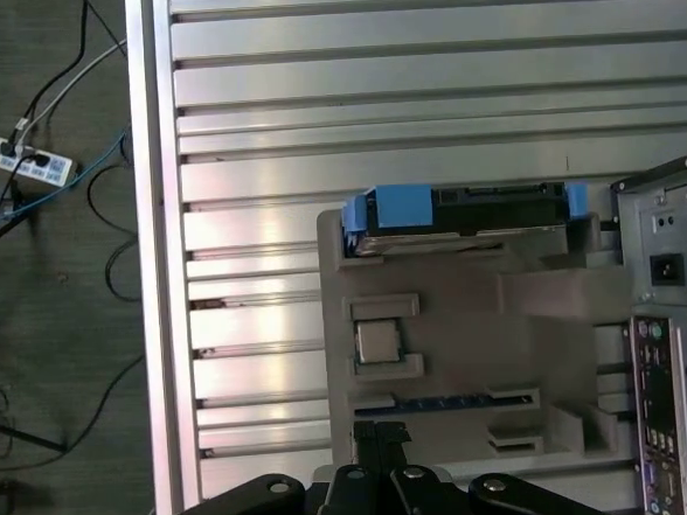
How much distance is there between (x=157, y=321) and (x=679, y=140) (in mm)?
463

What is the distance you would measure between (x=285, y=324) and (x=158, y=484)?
163 mm

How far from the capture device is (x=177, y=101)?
1.265 ft

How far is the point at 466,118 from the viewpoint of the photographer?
0.389 m

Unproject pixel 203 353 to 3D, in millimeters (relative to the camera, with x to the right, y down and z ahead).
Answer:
(-115, 79, 380)

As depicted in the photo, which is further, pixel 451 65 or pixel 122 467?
pixel 122 467

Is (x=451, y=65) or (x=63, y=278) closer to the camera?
(x=451, y=65)

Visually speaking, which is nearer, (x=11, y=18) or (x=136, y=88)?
(x=136, y=88)

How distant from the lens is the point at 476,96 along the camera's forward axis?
390mm

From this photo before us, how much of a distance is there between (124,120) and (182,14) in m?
0.974

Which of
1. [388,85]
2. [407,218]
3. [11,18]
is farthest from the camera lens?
[11,18]

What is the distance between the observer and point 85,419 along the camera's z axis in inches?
46.70

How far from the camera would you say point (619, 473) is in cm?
37.3

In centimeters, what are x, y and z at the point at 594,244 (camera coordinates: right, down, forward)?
(18.6, -1.0, 34.0)

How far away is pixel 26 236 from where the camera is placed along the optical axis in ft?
3.972

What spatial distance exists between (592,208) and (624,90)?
107 mm

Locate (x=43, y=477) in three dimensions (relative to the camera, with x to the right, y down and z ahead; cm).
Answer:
(-77.2, 56.6, 117.6)

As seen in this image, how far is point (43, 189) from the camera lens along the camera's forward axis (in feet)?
3.971

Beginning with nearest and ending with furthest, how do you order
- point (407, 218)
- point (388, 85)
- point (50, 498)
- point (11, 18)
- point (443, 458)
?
point (407, 218), point (443, 458), point (388, 85), point (50, 498), point (11, 18)

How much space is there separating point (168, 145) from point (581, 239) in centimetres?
33.5

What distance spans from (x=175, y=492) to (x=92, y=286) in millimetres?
994

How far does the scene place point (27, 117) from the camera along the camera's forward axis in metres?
1.234

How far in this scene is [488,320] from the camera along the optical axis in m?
0.371
